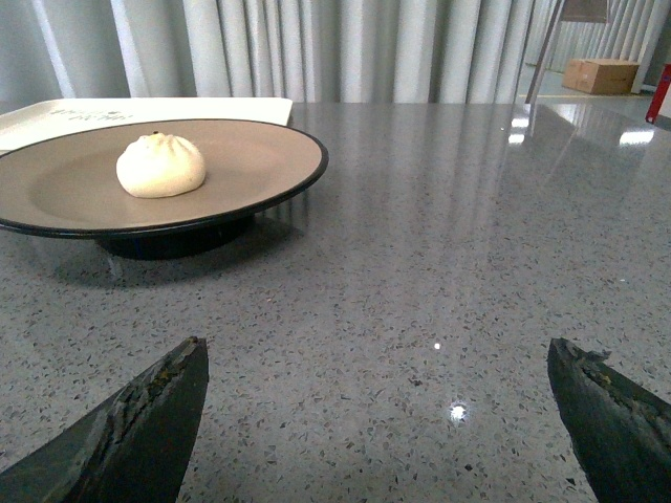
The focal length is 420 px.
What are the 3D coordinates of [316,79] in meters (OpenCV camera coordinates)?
(-0.032, -0.289, 0.676)

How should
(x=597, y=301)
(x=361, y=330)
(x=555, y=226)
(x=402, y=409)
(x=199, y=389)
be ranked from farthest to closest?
(x=555, y=226)
(x=597, y=301)
(x=361, y=330)
(x=402, y=409)
(x=199, y=389)

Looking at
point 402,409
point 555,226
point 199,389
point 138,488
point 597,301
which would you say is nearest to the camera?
point 138,488

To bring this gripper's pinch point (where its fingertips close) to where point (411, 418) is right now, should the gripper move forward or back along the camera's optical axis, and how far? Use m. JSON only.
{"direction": "forward", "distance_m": 0.061}

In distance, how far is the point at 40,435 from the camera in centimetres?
15.4

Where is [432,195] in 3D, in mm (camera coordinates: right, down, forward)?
(83, -53, 358)

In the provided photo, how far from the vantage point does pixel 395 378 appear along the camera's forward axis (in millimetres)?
179

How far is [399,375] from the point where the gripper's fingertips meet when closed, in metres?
0.088

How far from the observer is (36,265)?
254mm

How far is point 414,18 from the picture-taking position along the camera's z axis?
634mm

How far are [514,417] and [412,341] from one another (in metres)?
0.055

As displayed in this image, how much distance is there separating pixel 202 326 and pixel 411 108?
0.550m

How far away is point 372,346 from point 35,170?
0.875ft

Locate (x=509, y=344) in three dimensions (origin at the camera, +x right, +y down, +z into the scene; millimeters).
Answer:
(83, 42, 199)

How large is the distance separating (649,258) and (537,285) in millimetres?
93

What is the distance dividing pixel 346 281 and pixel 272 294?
0.143 feet

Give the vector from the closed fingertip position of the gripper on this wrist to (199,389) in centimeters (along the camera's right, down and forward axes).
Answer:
(-3.8, 0.7, -0.7)

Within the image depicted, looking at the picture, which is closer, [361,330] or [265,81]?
[361,330]

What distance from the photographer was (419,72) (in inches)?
26.31

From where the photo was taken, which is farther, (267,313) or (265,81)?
(265,81)

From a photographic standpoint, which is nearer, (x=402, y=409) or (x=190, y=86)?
(x=402, y=409)

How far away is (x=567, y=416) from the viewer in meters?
0.092

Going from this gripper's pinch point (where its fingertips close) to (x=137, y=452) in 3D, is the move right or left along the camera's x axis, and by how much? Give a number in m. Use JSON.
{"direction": "left", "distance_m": 0.041}

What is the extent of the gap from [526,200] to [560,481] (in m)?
0.257

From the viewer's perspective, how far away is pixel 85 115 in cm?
58.2

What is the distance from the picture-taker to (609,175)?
40.3 cm

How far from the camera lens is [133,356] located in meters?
0.189
